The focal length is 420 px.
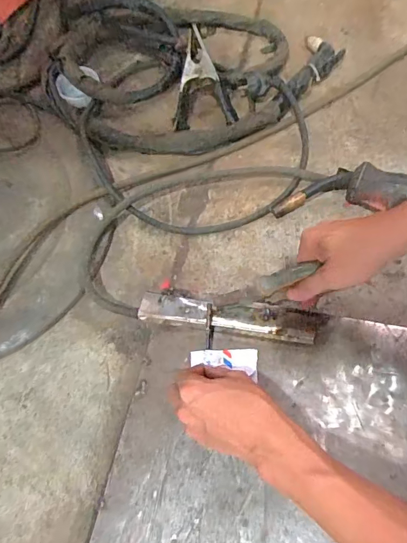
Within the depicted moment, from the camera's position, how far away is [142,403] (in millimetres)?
466

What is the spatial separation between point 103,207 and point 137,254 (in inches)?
3.32

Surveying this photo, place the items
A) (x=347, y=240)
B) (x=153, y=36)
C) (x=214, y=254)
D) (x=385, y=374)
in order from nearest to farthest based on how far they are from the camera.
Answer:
(x=347, y=240) → (x=385, y=374) → (x=214, y=254) → (x=153, y=36)

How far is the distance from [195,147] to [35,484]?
49.3 centimetres

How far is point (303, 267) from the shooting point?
42.9cm

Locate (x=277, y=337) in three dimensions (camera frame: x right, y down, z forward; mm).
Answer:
(84, 75, 466)

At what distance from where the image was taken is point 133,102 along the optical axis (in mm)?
712

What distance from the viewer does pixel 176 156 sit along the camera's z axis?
2.163 feet

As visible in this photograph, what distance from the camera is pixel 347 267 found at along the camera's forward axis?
1.266 feet

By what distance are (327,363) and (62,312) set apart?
13.36 inches

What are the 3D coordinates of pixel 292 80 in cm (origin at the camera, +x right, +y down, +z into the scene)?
(13.9, -28.9, 67.8)

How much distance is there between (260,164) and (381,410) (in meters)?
0.387

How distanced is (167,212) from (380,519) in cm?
46.8

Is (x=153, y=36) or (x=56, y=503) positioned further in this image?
(x=153, y=36)

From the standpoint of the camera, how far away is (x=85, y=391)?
513 millimetres

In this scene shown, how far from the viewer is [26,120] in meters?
0.709

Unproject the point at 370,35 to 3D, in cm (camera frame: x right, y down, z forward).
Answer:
(28.1, -39.0, 73.8)

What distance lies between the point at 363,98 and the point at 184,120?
11.18 inches

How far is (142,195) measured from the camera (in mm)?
623

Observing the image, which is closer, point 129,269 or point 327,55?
point 129,269

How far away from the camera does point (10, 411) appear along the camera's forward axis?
0.509 meters

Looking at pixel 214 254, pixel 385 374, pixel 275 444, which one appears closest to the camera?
pixel 275 444
